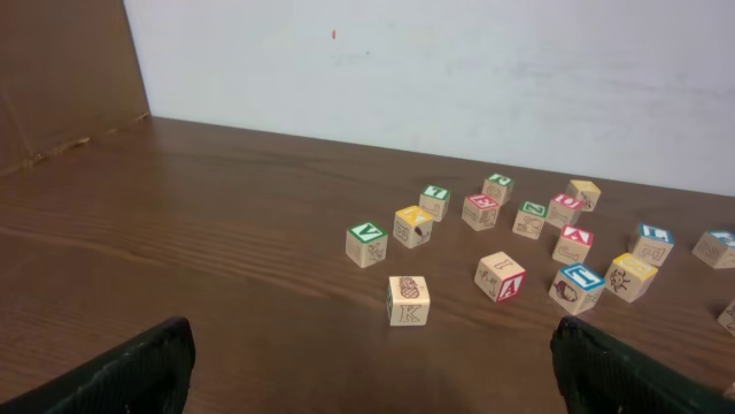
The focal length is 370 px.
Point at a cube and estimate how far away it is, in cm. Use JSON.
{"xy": [409, 300], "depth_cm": 29.4}
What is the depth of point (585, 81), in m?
0.52
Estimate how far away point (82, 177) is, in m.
0.48
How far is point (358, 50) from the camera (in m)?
0.56
